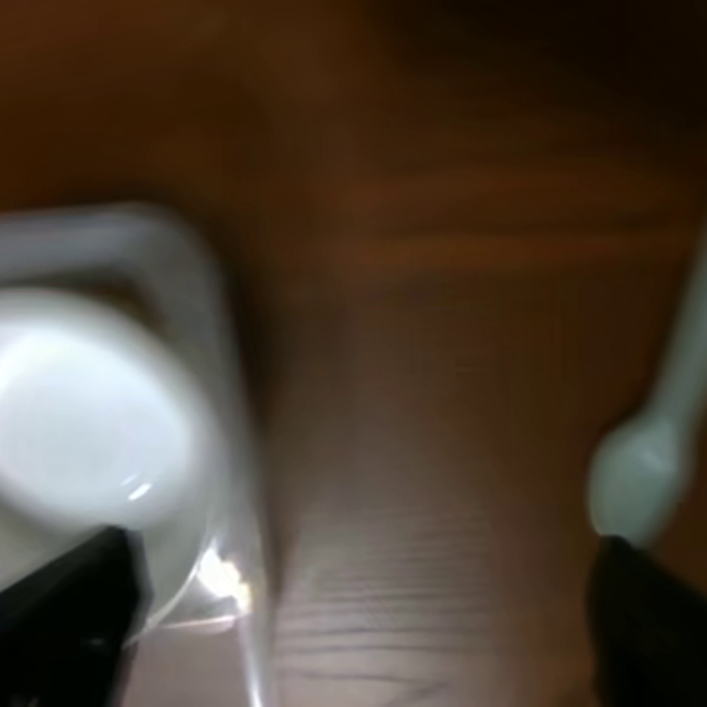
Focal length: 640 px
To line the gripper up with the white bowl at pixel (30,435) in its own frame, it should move 11 centimetres to the left and 4 centimetres down.
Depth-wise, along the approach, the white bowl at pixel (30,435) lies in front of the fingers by 11 centimetres.
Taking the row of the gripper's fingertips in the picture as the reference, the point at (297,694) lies below it.
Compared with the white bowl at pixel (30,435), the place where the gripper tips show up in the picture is lower.
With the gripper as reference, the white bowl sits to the left.
